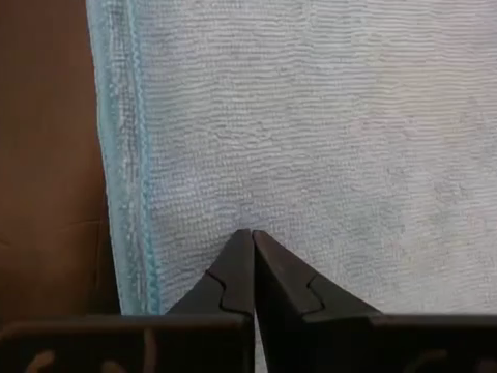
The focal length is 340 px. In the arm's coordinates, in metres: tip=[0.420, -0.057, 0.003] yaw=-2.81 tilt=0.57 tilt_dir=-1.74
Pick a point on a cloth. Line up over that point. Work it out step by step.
Cloth: pixel (327, 122)
Where the gripper would land: (250, 248)
Error right in the picture ≈ 0.030 m
Error up in the picture ≈ 0.046 m
Picture right, in the arm's axes = (cos(yaw), sin(yaw)) = (cos(-2.81), sin(-2.81)) = (-0.946, -0.326)
Picture up, in the arm's axes = (-sin(yaw), cos(yaw)) = (0.326, -0.946)
Move = error right × picture right + error up × picture up = 0.030 × (-0.946, -0.326) + 0.046 × (0.326, -0.946) = (-0.013, -0.053) m
Goal = tip + move = (0.420, -0.057) + (-0.013, -0.053) = (0.407, -0.110) m
Distance to move = √((-0.013)² + (-0.053)²) = 0.055 m
Already lined up (within 0.02 m)? 0.055 ≥ 0.02, so no
